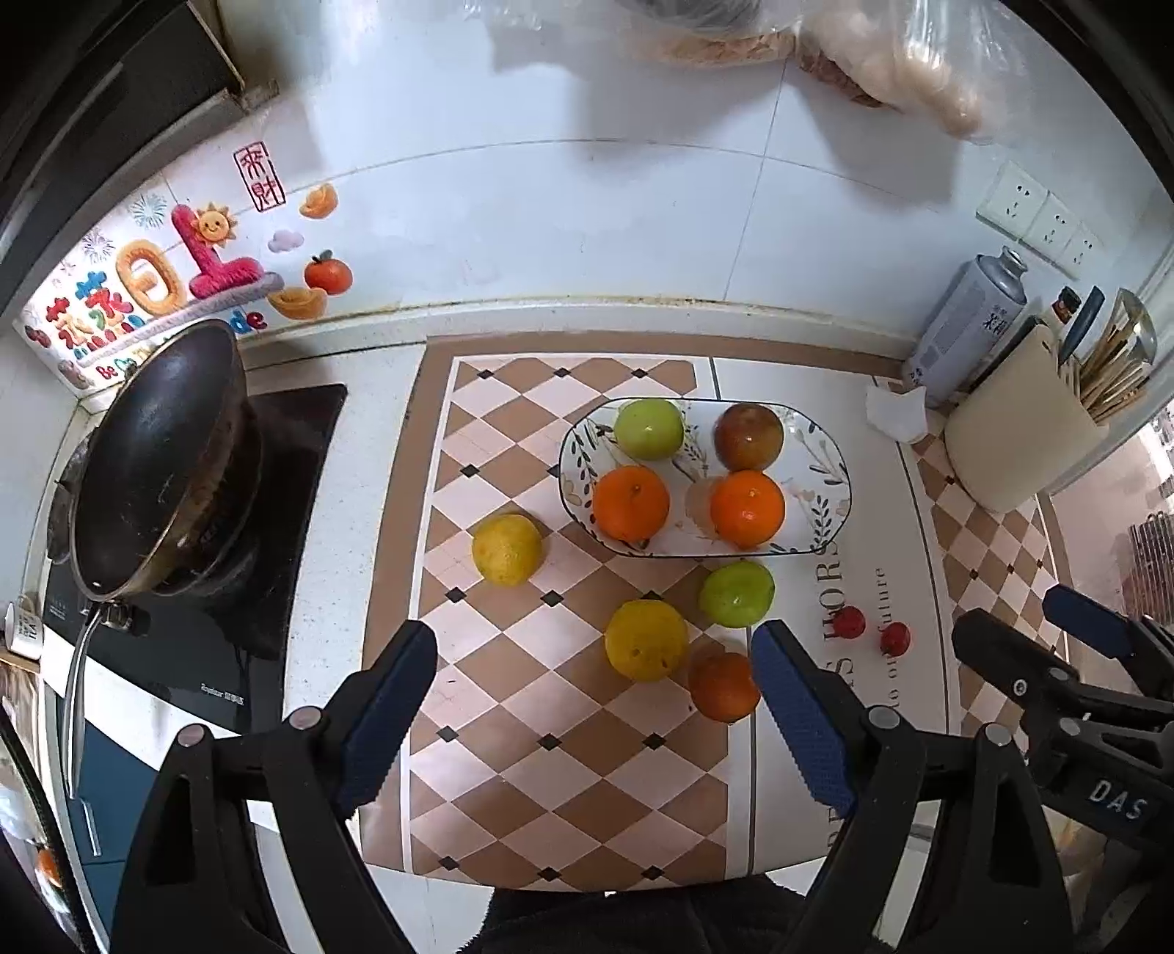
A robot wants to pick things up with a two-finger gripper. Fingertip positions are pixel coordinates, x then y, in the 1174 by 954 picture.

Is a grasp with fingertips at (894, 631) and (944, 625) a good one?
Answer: No

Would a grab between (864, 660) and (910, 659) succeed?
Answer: No

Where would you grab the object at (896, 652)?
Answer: [[885, 615], [894, 666]]

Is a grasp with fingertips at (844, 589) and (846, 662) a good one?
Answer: Yes

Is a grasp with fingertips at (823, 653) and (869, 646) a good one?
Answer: No

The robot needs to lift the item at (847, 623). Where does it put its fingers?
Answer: [[836, 599], [850, 651]]

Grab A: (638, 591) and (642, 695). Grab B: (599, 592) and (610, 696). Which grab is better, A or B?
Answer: A

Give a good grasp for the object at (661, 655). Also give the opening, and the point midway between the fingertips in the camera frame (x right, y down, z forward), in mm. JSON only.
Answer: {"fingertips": [[606, 602], [680, 681]], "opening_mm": 84, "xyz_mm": [40, 108, 327]}

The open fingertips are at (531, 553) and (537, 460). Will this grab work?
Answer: No

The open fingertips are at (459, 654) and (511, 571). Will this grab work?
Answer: No

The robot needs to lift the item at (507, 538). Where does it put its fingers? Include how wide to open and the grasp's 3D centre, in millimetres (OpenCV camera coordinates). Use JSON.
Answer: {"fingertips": [[470, 578], [551, 534]], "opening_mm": 77, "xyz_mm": [-66, 46, 363]}

